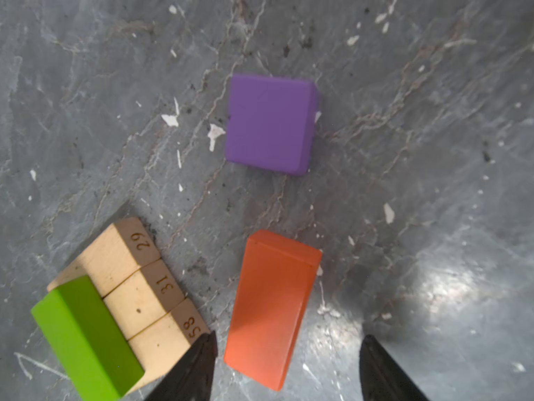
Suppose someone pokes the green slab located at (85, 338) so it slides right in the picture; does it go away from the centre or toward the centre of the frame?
toward the centre
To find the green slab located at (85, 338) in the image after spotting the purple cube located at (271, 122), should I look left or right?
left
